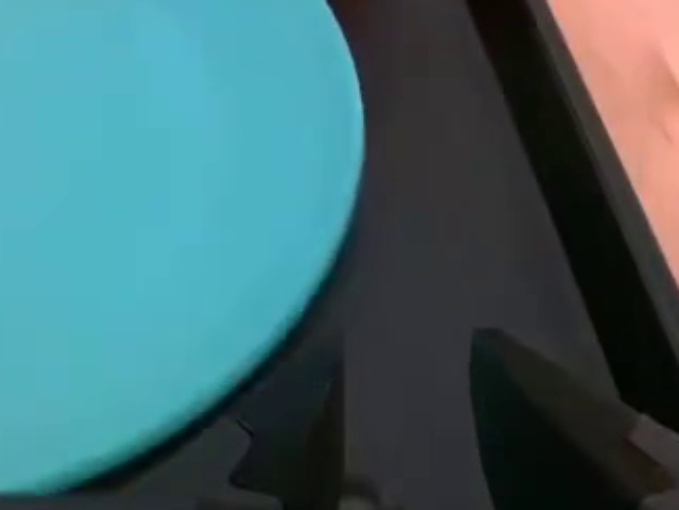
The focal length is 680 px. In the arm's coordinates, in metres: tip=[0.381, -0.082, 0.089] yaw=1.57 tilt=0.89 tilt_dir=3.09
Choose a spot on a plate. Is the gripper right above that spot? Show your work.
Plate: at (17, 118)
Where the gripper would land: (352, 474)
Error right in the picture ~ -0.118 m
Error up in the picture ~ 0.115 m
Picture right, in the arm's axes = (cos(yaw), sin(yaw)) = (cos(1.57), sin(1.57)) = (0.001, 1.000)
Picture up, in the arm's axes = (-sin(yaw), cos(yaw)) = (-1.000, 0.001)
Move = error right * picture right + error up * picture up = -0.118 * (0.001, 1.000) + 0.115 * (-1.000, 0.001) = (-0.115, -0.118) m
Target = tip + move = (0.381, -0.082) + (-0.115, -0.118) = (0.266, -0.200) m
Distance to move = sqrt((-0.115)**2 + (-0.118)**2) = 0.165 m
Lined up (within 0.02 m)? 0.165 >= 0.02, so no
